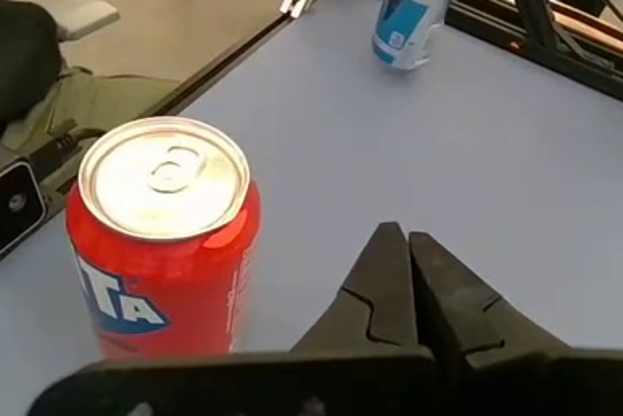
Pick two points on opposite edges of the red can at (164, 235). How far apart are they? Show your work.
True size ≈ 5.8 cm
Edges: (72, 239), (257, 232)
Size in pixels = √((257 - 72)² + (239 - 232)²) = 185 px
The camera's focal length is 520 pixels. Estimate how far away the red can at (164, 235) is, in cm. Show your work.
Depth = focal length · true size / size in pixels = 520 · 5.8 / 185 = 16.3 cm
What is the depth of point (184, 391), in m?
0.036
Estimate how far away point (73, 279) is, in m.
0.253
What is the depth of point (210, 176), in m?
0.179
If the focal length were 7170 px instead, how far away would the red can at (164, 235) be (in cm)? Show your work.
Depth = focal length · true size / size in pixels = 7170 · 5.8 / 185 = 224.8 cm
